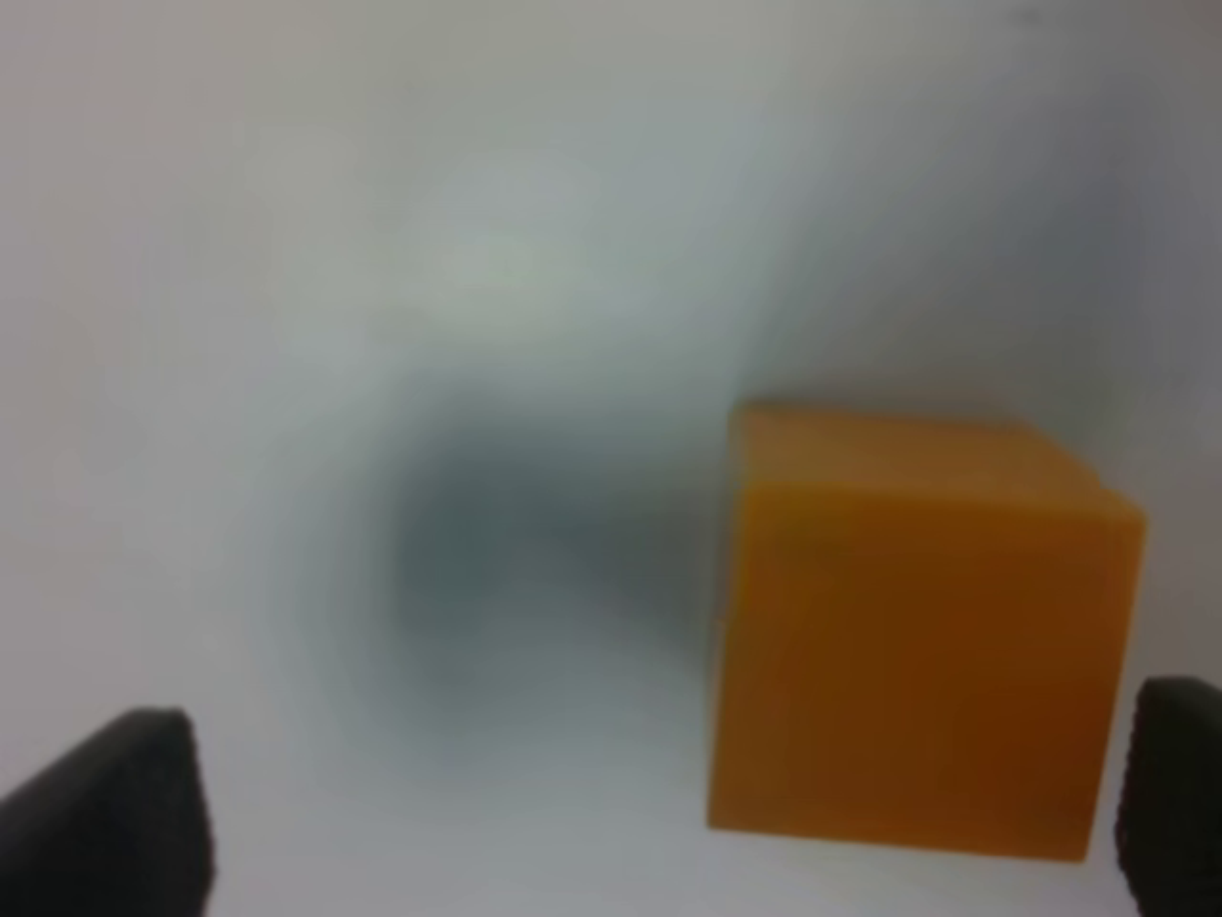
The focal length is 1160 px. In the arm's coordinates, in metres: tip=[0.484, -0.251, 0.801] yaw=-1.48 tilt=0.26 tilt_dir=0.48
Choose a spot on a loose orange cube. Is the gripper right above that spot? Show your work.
Loose orange cube: pixel (915, 631)
Where the gripper would land: (653, 623)
Offset right in the picture ≈ 0.027 m
Offset up in the picture ≈ 0.013 m
Picture right, in the arm's axes = (cos(yaw), sin(yaw)) = (cos(-1.48), sin(-1.48)) = (0.091, -0.996)
Picture up, in the arm's axes = (-sin(yaw), cos(yaw)) = (0.996, 0.091)
Move = offset right · picture right + offset up · picture up = 0.027 · (0.091, -0.996) + 0.013 · (0.996, 0.091) = (0.015, -0.026) m
New position = tip + move = (0.484, -0.251) + (0.015, -0.026) = (0.499, -0.277) m
Distance to move = √(0.015² + (-0.026)²) = 0.030 m
Lined up (within 0.02 m)? 0.030 ≥ 0.02, so no
